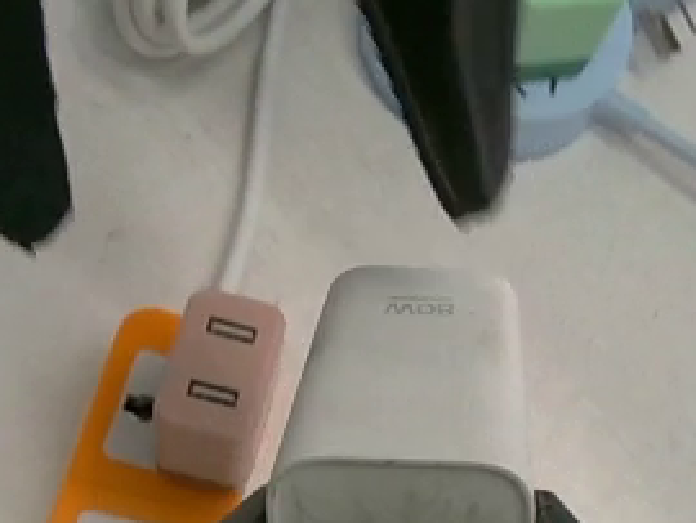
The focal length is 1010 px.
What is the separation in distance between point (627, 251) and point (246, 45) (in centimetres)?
16.2

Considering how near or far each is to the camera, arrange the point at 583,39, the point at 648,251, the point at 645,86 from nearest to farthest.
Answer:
the point at 583,39, the point at 648,251, the point at 645,86

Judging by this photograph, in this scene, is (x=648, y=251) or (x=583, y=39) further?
(x=648, y=251)

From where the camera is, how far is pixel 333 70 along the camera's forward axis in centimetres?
39.4

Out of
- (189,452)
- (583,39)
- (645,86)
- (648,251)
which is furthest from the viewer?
(645,86)

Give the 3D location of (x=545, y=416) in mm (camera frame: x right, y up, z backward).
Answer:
(69, -54, -346)

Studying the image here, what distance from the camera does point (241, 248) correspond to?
0.353m

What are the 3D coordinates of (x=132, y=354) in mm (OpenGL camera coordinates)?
(-62, -28, -300)

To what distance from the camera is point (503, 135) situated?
140mm

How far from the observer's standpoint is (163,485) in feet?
0.929

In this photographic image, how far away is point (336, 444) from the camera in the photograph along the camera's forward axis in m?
0.118

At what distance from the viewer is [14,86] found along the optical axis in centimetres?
18.3

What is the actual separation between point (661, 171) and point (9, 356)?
9.92 inches

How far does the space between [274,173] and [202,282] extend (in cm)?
5.0

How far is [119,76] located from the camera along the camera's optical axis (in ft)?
1.234

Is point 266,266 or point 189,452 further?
point 266,266

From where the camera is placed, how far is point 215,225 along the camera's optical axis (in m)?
0.357

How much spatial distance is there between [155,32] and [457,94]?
0.822 feet

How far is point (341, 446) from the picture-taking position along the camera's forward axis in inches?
4.61

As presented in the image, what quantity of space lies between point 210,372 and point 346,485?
0.142 meters

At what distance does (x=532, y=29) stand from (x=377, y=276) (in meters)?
0.201

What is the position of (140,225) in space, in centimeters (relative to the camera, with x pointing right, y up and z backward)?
(-6.9, 1.1, -35.2)
